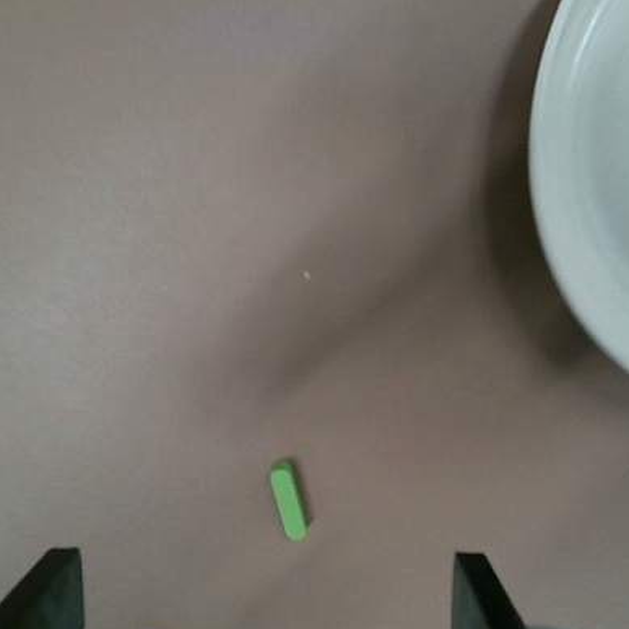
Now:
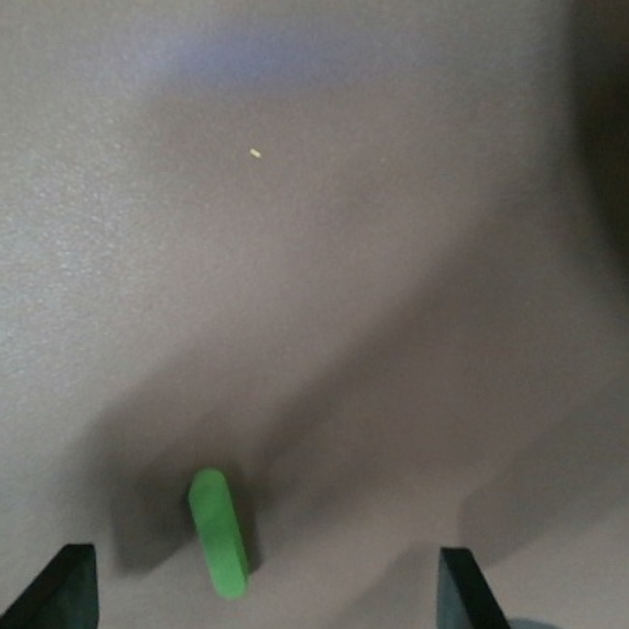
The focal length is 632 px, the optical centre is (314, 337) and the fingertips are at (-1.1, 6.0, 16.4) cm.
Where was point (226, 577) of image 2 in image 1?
[293, 527]
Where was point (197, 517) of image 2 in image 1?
[275, 489]
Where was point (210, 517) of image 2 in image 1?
[284, 489]
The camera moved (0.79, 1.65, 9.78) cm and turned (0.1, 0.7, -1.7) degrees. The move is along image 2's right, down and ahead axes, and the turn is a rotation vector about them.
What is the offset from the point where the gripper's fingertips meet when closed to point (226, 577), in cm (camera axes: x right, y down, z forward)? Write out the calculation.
Same point in image 1: (293, 527)
Lens distortion: small
Corrected for the turn = (293, 527) rotated by (-0.1, -0.7, 1.7) degrees = (280, 527)
Shift in x = 280 - 226 = 54 px
Pixels from centre = 280 - 314 = -34 px
Depth = (focal length * move right - pixels from centre * move ahead) / shift = (632 * 0.79 - (-34) * 9.78) / 54 = (499.28 - (-332.52)) / 54 = 831.8 / 54 = 15.4 cm
Right of the camera = (x - centre x) * depth / focal length = (226 - 314) * 15.4 / 632 = -2.1 cm
Down from the camera = (y - centre y) * depth / focal length = (577 - 337) * 15.4 / 632 = 5.8 cm
Offset = (right, down, depth) - fingertips = (-2.1, 5.8, 15.4) - (-1.1, 6.0, 16.4) = (-1.0, -0.2, -1.0) cm
Between the fingers? yes
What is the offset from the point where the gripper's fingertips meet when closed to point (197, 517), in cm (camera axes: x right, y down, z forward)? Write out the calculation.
Same point in image 1: (275, 489)
Lens distortion: small
Corrected for the turn = (275, 489) rotated by (-0.1, -0.7, 1.7) degrees = (263, 489)
Shift in x = 263 - 197 = 66 px
Pixels from centre = 263 - 314 = -51 px
Depth = (focal length * move right - pixels from centre * move ahead) / shift = (632 * 0.79 - (-51) * 9.78) / 66 = (499.28 - (-498.78)) / 66 = 998.06 / 66 = 15.1 cm
Right of the camera = (x - centre x) * depth / focal length = (197 - 314) * 15.1 / 632 = -2.8 cm
Down from the camera = (y - centre y) * depth / focal length = (517 - 337) * 15.1 / 632 = 4.3 cm
Offset = (right, down, depth) - fingertips = (-2.8, 4.3, 15.1) - (-1.1, 6.0, 16.4) = (-1.7, -1.7, -1.3) cm
Between the fingers? no
